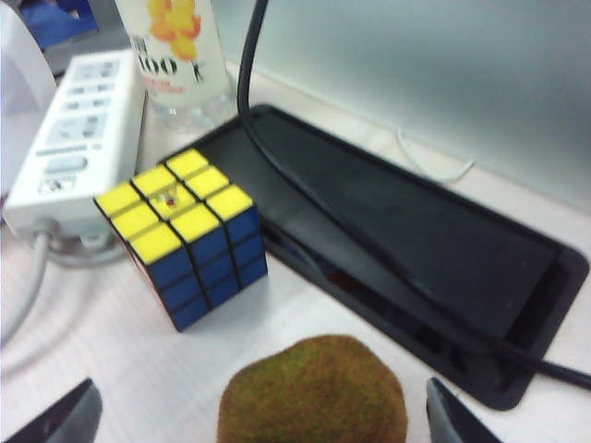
**Question:** What's the distance from my viewpoint to the puzzle cube, in mm?
**Answer:** roughly 182 mm

**Question:** How far apart are the fingertips and the black tray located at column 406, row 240, in mm?
**Answer:** roughly 162 mm

**Question:** How far the fingers are from the power strip, in mm?
**Answer:** roughly 236 mm

**Question:** How far must you still advance to be level with the bottle, in mm?
**Answer:** roughly 238 mm

**Question:** Please estimate the fingertips' distance from the kiwi. Report lengths in mm.
**Answer:** roughly 50 mm

**Question:** alignment move for the bottle, in mm?
**Answer:** left: 77 mm and up: 27 mm

